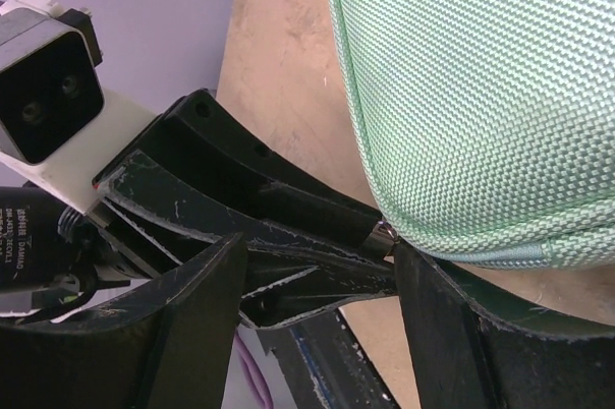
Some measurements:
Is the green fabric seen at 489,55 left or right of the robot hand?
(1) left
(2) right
(2)
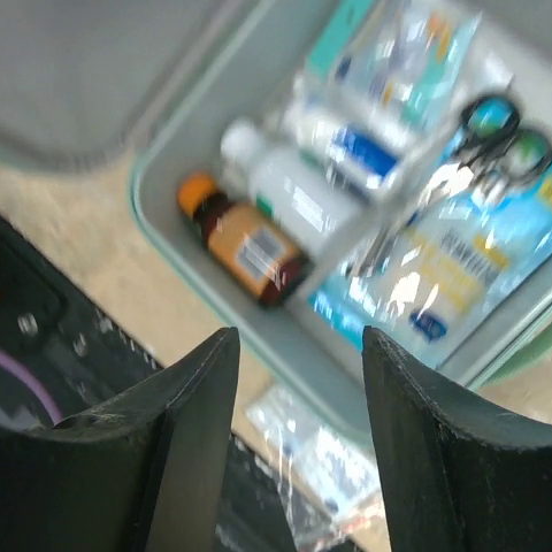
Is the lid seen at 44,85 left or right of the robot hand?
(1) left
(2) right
(1)
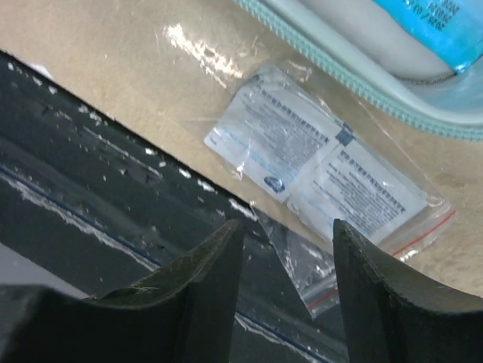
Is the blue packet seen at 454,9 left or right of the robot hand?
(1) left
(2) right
(2)
